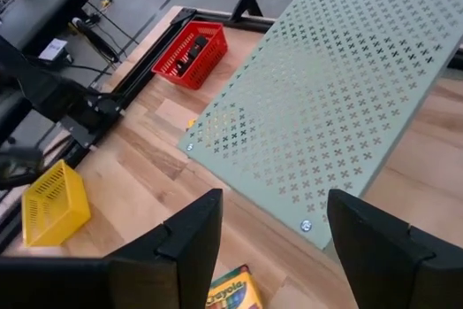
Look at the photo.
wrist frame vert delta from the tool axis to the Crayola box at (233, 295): down: 22.4 centimeters
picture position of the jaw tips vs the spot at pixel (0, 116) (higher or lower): lower
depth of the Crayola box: 34.1 centimeters
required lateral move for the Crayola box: left
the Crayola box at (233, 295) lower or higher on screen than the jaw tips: lower
